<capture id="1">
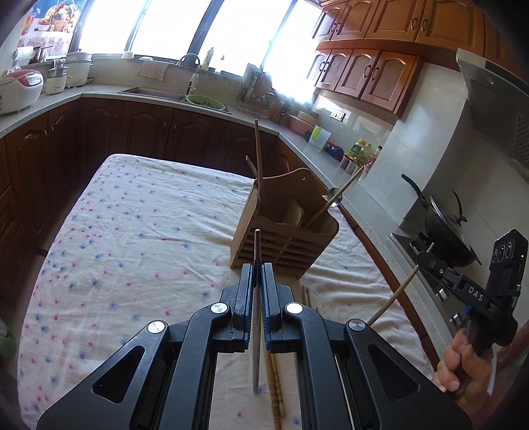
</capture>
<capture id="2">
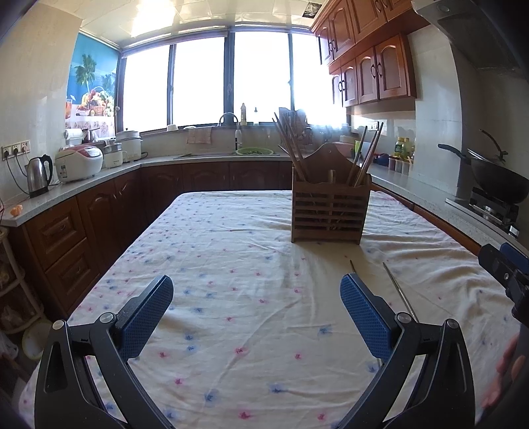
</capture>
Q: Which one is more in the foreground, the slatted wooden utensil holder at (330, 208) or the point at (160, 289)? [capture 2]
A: The point at (160, 289).
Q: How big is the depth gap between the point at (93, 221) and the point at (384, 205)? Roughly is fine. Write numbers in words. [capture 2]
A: Twenty-nine centimetres.
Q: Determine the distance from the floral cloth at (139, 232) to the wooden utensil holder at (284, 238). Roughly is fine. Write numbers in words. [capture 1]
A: Twenty-five centimetres.
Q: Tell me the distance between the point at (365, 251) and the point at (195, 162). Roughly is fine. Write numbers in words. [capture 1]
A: One hundred sixteen centimetres.
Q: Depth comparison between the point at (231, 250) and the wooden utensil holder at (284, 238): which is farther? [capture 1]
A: The point at (231, 250).
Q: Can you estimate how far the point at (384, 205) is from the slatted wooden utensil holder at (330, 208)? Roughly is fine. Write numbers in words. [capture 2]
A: Thirty-seven centimetres.
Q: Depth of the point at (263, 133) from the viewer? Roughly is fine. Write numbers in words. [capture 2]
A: One hundred eighty-two centimetres.
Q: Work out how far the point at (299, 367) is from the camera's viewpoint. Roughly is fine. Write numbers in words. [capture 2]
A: Fifteen centimetres.
